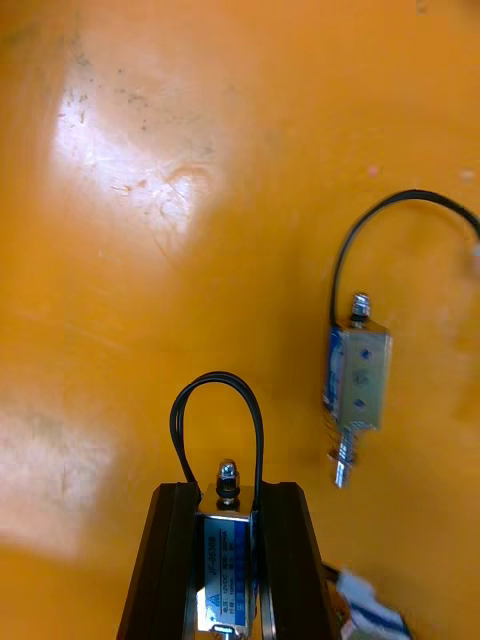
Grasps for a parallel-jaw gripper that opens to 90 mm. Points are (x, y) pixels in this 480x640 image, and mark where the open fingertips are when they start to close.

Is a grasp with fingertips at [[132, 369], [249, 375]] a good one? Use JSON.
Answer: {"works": false, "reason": "misses"}

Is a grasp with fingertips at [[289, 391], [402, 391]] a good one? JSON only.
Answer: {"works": true}

